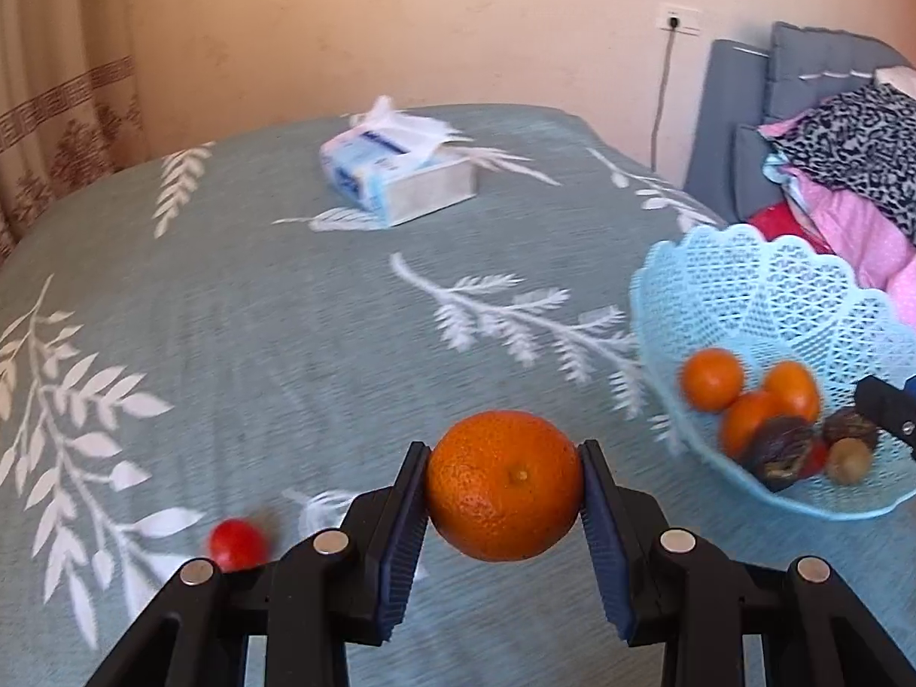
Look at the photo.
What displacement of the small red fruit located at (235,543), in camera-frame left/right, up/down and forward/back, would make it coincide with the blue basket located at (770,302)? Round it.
Right by 31 cm, then up by 11 cm, then forward by 14 cm
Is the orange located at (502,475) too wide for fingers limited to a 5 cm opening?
No
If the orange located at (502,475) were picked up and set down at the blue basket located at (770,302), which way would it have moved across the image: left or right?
Right
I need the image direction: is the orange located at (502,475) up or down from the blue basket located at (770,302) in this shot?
Down
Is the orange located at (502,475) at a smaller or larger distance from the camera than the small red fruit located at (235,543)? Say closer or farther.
Closer
